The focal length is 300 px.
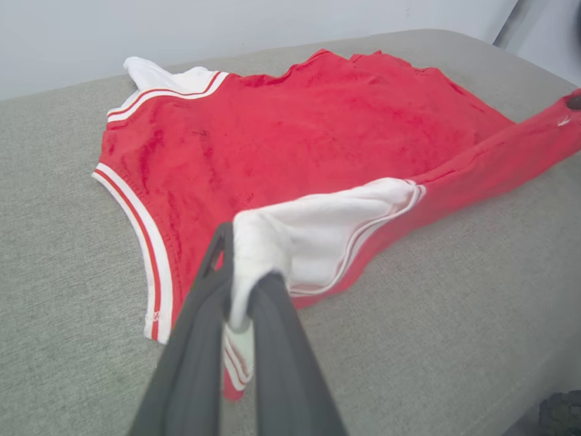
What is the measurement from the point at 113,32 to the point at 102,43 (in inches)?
1.12

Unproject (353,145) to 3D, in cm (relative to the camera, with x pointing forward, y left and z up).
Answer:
(30.6, -6.3, 7.3)

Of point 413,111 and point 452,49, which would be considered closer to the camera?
point 413,111

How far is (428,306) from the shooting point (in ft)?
0.747

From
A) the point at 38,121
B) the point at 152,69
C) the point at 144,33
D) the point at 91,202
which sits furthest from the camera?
the point at 144,33

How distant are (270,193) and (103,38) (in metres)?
0.485

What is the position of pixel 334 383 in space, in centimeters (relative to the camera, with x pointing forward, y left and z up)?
(18.7, -2.7, -10.1)

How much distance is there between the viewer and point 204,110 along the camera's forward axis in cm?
30.8

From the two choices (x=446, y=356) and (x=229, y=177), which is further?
(x=229, y=177)

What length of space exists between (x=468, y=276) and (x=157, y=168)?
26.8 cm

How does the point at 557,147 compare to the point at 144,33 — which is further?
the point at 144,33

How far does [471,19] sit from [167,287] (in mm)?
1167

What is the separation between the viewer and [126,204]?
0.222m

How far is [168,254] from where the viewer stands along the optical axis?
0.202 meters

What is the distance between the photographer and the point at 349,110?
0.344 metres

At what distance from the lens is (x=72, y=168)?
0.245 metres

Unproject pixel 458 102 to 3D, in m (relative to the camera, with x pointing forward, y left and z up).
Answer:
(0.381, -0.205, 0.143)

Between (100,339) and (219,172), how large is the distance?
152 millimetres

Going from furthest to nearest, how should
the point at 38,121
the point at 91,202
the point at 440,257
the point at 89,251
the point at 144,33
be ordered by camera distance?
the point at 144,33 > the point at 38,121 > the point at 440,257 > the point at 91,202 > the point at 89,251

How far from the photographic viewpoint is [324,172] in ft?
0.909

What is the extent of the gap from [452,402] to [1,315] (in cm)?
29.0

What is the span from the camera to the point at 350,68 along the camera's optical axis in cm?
37.7

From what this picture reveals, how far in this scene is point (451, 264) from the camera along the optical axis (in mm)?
251
